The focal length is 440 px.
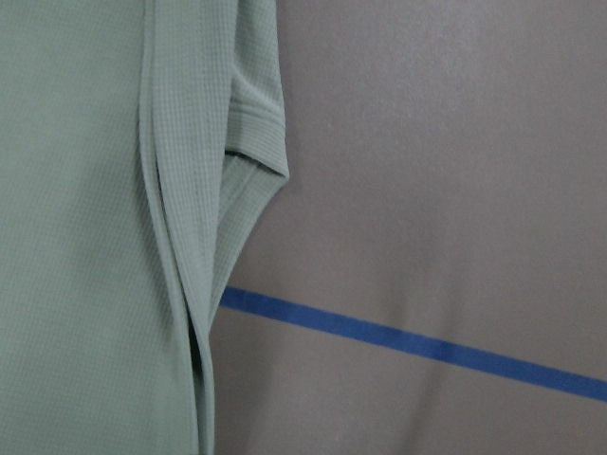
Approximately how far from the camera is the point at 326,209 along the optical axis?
0.204m

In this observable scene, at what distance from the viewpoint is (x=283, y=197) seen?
202 mm

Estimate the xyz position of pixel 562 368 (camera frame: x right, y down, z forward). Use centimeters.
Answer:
(12.7, 7.0, 21.5)

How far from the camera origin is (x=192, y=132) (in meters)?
0.189

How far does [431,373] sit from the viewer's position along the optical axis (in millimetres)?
209

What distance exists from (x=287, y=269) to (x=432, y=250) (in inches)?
2.76

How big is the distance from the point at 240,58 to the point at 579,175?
0.572ft

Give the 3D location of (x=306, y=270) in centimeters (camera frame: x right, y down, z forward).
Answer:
(0.1, 2.1, 20.3)

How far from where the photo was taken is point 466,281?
21.1 cm

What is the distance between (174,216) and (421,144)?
0.119m

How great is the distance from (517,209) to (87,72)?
20.9 cm

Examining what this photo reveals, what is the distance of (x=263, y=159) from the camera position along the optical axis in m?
0.196

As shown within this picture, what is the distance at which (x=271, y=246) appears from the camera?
0.659ft

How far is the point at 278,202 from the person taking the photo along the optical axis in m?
0.202

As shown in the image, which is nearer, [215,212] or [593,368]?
[215,212]

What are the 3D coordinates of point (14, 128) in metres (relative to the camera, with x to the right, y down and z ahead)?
(-0.126, -0.043, 0.190)

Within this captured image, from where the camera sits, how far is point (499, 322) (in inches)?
8.37

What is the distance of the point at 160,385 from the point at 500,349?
160mm

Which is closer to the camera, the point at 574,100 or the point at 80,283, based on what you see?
the point at 80,283

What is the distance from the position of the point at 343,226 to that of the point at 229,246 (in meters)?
0.053
